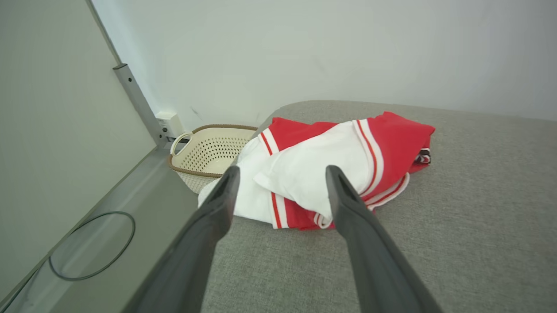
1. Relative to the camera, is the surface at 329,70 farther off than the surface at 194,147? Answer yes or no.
no
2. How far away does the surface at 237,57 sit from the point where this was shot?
Approximately 587 millimeters.
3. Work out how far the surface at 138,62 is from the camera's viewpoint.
The camera is 711 millimeters from the surface at 138,62.
